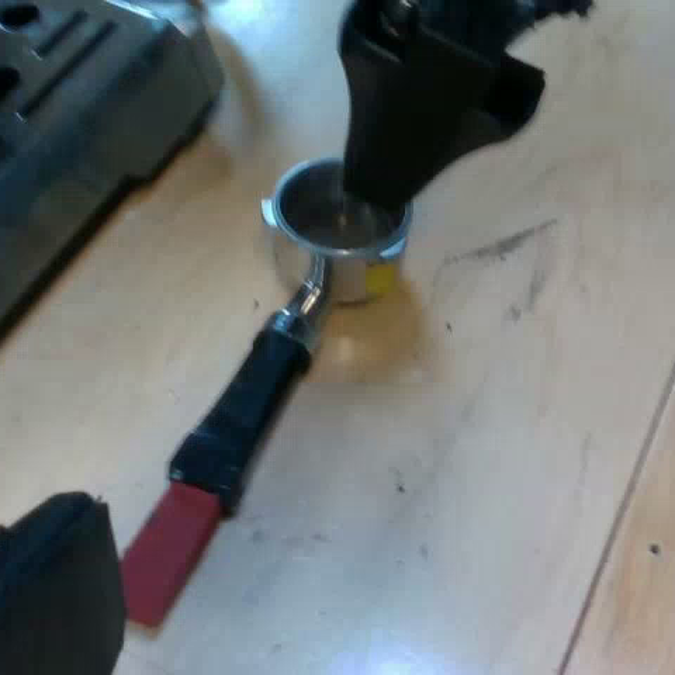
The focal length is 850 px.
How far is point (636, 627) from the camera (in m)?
0.31
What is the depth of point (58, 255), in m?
0.35
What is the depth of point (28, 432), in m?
0.33
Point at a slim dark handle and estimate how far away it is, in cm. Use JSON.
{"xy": [217, 450], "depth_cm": 31.3}
